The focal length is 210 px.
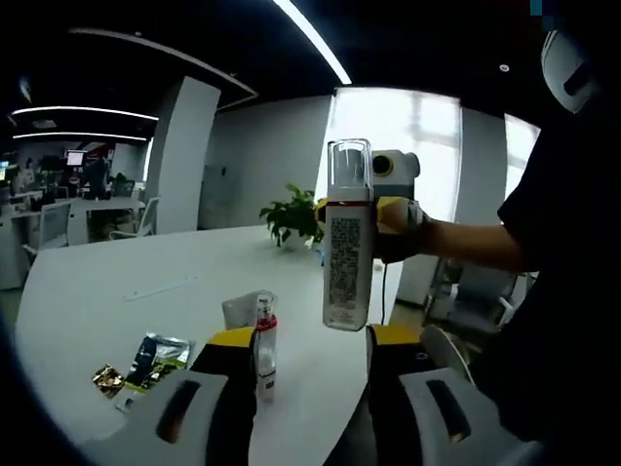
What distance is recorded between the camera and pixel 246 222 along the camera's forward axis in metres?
3.225

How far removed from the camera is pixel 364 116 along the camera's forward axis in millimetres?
2327

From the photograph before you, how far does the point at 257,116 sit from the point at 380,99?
200.3 cm

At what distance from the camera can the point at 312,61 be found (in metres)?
2.110

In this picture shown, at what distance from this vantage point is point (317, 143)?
2.617 metres

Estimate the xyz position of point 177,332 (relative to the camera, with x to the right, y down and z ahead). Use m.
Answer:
(-0.293, 0.219, 0.346)

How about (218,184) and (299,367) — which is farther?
(218,184)

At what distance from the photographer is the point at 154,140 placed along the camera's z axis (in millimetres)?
2272

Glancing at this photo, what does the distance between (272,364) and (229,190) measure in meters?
3.505

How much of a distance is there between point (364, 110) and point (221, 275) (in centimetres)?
261.1

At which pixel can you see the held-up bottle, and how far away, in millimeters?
[347, 244], 121 millimeters

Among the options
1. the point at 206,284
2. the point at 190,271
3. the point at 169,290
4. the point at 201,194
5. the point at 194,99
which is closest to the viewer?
the point at 169,290

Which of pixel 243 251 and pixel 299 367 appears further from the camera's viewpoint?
pixel 243 251

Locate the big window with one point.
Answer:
(416, 145)

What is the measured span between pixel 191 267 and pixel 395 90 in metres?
2.894

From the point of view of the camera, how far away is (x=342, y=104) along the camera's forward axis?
2.434 metres

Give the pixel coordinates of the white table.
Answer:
[114, 282]

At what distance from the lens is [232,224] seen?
11.035 ft

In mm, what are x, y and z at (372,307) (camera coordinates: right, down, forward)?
(205, 246, 629)

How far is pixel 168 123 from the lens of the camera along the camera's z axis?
206.5 cm
